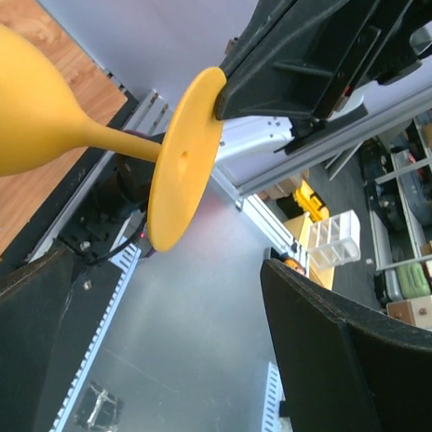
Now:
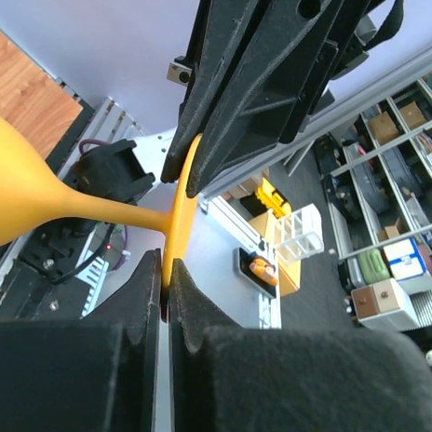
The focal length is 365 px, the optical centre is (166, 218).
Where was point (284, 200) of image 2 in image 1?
[322, 204]
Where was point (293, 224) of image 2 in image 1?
[330, 230]
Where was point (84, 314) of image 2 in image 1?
[114, 297]
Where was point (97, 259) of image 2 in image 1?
[130, 245]
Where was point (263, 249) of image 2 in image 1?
[295, 251]
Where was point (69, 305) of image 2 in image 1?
[101, 286]
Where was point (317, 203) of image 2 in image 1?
[358, 210]
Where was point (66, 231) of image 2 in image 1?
[103, 216]
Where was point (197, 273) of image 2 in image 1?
[228, 268]
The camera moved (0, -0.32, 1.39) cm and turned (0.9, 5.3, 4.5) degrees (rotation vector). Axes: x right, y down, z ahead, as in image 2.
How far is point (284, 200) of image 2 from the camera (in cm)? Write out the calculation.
In image 1: (322, 204)
Lens distortion: small
Without the rotation = (322, 204) rotated by (-0.9, -5.3, -4.5) degrees = (282, 200)
Parallax in x = 282 − 284 = -2 px, too small to triangulate
Depth ≈ 239.3 cm
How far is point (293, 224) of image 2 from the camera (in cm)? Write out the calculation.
In image 1: (330, 230)
Lens distortion: small
Without the rotation = (330, 230) rotated by (-0.9, -5.3, -4.5) degrees = (292, 224)
Parallax in x = 292 − 293 = -1 px, too small to triangulate
Depth ≈ 212.5 cm
